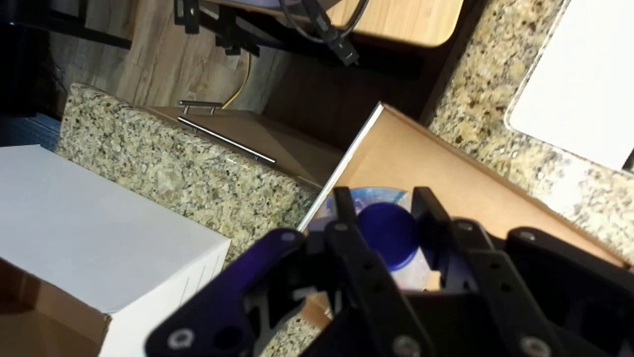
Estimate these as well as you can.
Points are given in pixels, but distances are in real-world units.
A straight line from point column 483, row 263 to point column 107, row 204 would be 57.4 centimeters long.
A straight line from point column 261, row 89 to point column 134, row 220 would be 98.4 centimeters long.
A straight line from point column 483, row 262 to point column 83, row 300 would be 38.7 centimeters long.
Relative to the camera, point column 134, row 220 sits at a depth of 53.0 centimeters.
